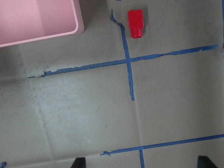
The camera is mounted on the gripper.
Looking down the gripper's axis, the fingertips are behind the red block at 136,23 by 263 millimeters.
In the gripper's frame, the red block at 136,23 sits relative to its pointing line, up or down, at 185 millimeters up.
